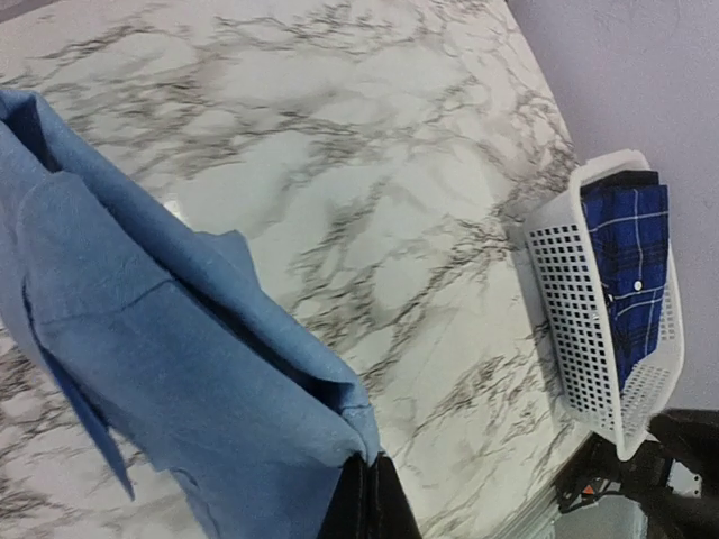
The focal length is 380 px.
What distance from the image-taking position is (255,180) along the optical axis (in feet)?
0.935

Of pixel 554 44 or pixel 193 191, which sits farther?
pixel 554 44

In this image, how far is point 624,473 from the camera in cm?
39.4

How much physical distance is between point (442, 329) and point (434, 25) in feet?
1.194

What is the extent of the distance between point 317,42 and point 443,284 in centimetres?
26.9

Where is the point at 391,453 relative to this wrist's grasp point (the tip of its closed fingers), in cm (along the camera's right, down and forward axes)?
(2.2, 10.7, 22.7)

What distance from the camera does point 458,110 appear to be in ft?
1.290

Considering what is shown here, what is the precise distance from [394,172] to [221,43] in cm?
20.2

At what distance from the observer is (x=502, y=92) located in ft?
1.431

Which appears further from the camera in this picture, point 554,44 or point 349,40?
point 554,44

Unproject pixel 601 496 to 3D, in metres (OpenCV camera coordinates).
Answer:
(0.400, 0.374, 0.485)

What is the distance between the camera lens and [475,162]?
0.396 m

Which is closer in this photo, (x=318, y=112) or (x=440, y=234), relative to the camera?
(x=318, y=112)

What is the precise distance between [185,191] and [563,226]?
1.131 ft

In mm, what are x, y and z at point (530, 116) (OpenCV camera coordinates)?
(227, -222, 459)

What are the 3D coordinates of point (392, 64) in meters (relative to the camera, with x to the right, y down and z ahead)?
(0.028, -0.225, 0.358)

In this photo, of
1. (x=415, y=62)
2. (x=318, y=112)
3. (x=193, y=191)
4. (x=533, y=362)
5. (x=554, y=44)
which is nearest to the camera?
(x=193, y=191)

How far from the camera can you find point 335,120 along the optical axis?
321 mm

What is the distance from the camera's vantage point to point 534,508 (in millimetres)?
408

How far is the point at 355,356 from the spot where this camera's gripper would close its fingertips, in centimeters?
22.0

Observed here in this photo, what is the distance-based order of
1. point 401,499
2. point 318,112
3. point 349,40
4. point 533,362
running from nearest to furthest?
point 401,499 < point 318,112 < point 349,40 < point 533,362

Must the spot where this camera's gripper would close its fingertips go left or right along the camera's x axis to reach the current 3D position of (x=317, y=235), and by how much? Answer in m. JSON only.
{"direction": "left", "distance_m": 0.041}

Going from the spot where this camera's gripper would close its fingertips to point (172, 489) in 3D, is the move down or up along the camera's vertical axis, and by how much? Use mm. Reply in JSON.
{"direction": "down", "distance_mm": 109}

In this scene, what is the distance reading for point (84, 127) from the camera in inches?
8.73

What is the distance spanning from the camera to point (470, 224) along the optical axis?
1.256ft

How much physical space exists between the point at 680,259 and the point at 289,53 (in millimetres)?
612

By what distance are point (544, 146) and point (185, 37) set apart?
0.454 metres
